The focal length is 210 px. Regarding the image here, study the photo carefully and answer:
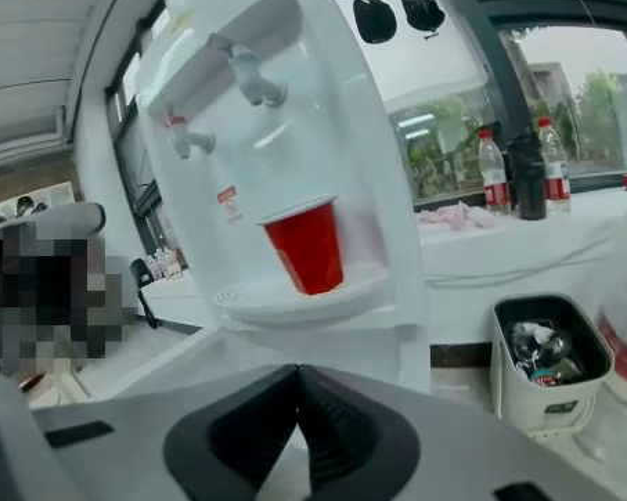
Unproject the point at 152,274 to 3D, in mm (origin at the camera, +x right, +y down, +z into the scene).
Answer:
(-1354, 189, 1488)

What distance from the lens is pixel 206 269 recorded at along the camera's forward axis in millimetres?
274

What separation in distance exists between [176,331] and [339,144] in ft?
5.546

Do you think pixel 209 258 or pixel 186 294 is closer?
pixel 209 258

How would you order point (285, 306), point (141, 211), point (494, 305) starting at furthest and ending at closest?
point (141, 211)
point (494, 305)
point (285, 306)

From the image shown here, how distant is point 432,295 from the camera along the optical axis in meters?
0.446

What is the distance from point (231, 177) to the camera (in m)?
0.238

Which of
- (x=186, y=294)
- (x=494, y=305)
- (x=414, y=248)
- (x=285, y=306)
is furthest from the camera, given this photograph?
(x=186, y=294)

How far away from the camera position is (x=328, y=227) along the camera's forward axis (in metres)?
0.188

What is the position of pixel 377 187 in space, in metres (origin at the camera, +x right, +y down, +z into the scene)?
(0.051, -0.051, 0.163)

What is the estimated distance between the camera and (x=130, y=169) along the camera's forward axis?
4.775 feet

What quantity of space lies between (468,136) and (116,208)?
249.5 centimetres

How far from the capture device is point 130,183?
4.982ft

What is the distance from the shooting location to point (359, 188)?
18.5cm

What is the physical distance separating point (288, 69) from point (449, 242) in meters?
0.417

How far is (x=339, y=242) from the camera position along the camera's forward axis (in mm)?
211

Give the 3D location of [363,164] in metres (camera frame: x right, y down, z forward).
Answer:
(0.040, -0.070, 0.162)

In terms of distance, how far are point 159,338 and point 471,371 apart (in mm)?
1826

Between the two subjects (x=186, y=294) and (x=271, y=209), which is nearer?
(x=271, y=209)

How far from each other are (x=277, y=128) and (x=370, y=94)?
10.0 cm

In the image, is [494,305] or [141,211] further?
[141,211]

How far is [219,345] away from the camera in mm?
285
